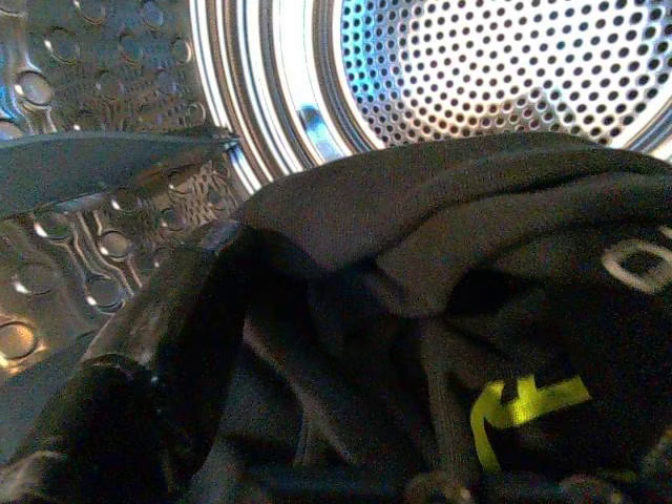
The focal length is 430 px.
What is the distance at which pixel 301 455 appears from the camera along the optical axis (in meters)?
0.087

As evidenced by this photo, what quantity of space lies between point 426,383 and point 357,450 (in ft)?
0.084

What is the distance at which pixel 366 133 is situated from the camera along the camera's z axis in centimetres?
46.8

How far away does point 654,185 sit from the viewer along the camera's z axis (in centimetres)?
6.7

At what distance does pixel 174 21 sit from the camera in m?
0.401

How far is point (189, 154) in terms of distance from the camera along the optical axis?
1.251ft

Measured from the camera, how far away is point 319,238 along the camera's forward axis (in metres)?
0.086

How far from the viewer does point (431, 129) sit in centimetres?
44.3

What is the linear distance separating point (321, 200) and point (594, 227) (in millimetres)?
50

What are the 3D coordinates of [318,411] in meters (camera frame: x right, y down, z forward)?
(-0.003, 0.033, 0.086)

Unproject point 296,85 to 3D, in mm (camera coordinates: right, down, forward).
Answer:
(-42, -173, 456)

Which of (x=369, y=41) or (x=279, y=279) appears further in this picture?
(x=369, y=41)

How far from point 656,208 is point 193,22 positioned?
45.2 centimetres

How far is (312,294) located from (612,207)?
60mm

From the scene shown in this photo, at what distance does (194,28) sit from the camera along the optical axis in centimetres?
41.8

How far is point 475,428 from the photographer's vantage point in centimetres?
9.1

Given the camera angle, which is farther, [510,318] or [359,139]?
[359,139]

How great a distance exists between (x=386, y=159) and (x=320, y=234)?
0.076 ft

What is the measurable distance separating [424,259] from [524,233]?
0.72 inches

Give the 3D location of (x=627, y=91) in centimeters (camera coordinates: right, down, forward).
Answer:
(25.2, -13.4, 36.7)

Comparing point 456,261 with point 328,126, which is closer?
point 456,261
